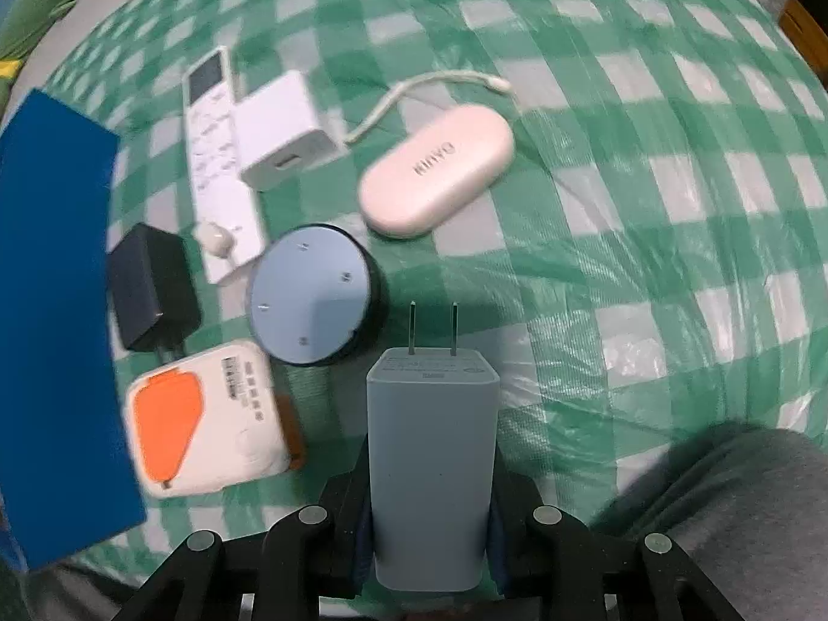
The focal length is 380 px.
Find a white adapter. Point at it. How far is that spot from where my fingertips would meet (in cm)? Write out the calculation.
Where the fingertips would meet: at (432, 455), depth ≈ 12.9 cm
White adapter: at (432, 400), depth ≈ 8.3 cm
Ahead = object depth - fingertip depth = 8.3 - 12.9 = -4.6 cm
Right of the fingertips ≈ 0.0 cm
Down from the fingertips ≈ -2.6 cm
Distance = √(ahead² + right² + down²) = √((-4.6)² + 0.0² + (-2.6)²) = 5.3 cm
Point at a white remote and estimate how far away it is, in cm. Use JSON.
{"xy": [230, 233], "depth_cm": 16.4}
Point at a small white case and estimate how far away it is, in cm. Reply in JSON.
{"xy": [452, 159], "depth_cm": 13.3}
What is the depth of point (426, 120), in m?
0.153
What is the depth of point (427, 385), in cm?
8.2
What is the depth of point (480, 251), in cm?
15.3
